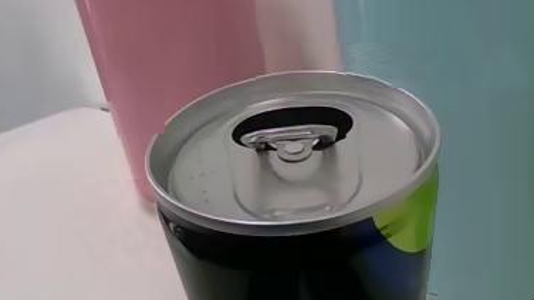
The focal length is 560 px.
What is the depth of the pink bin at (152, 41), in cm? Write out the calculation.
Physical size ≈ 14.2 cm
Opposite edges: (104, 89), (259, 42)
Size in pixels = √((259 − 104)² + (89 − 42)²) = 162 px
Depth = focal length × physical size ÷ size in pixels = 560 × 14.2 ÷ 162 = 49.1 cm
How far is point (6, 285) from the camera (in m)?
0.464
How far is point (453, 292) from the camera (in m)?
0.361
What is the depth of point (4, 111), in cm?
113.3
